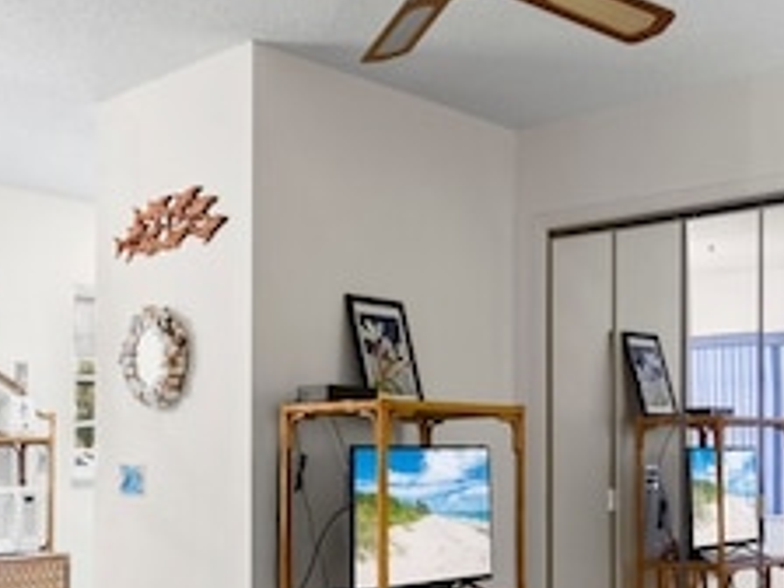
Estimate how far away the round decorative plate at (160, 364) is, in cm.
414.8
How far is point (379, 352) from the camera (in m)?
4.211
